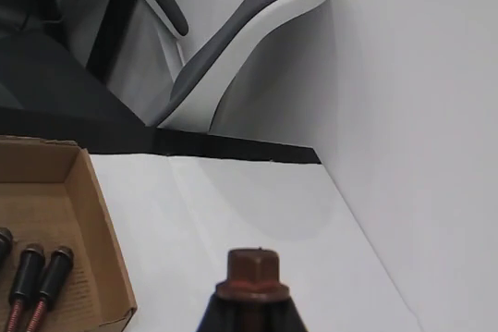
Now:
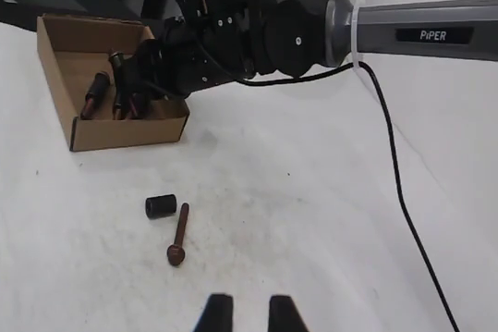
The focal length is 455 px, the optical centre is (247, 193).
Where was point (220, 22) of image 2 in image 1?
moved
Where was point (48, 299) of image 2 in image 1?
out of view
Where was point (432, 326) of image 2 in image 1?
out of view
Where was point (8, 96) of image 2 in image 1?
out of view
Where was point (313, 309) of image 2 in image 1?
out of view
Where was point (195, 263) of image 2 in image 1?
out of view
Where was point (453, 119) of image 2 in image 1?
[484, 267]
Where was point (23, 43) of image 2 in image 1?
out of view
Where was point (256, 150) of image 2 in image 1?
hidden
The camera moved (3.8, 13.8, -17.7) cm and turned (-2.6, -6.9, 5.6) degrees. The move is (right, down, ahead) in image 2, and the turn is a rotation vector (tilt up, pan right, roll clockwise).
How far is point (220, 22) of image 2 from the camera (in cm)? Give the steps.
Same point in image 1: it moved, so can't triangulate
Depth by eye ~ 37.7 cm
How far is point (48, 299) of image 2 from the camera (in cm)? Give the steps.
Same point in image 1: out of view, so can't triangulate
Depth by eye ~ 35.7 cm
